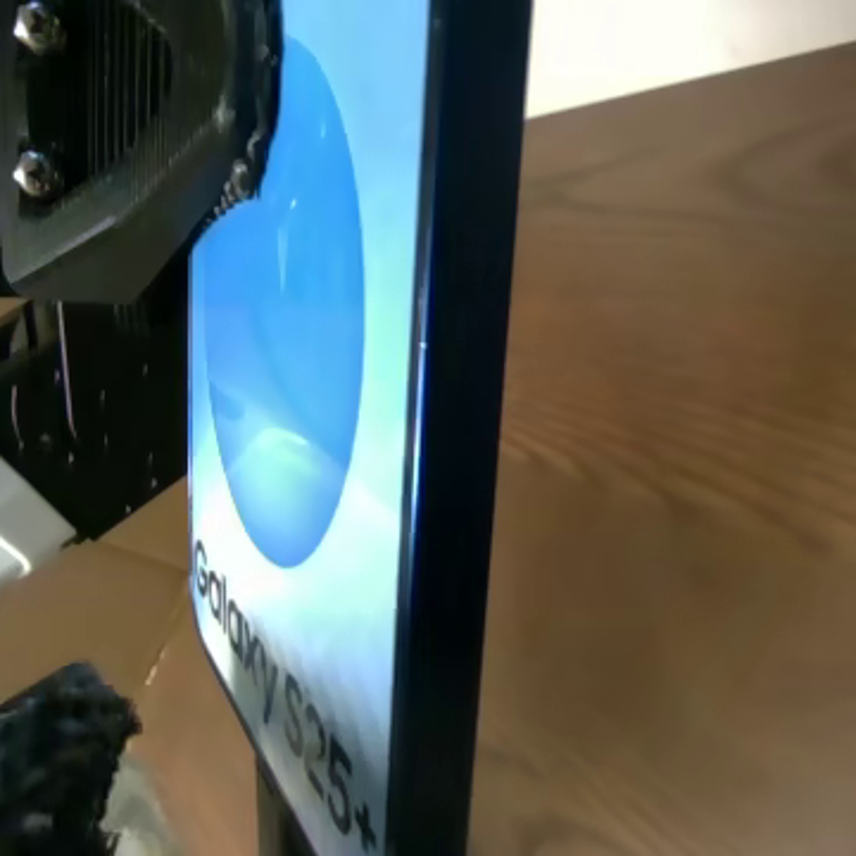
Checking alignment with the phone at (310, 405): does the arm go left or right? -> left
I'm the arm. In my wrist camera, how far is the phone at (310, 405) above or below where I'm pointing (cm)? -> up by 4.1 cm
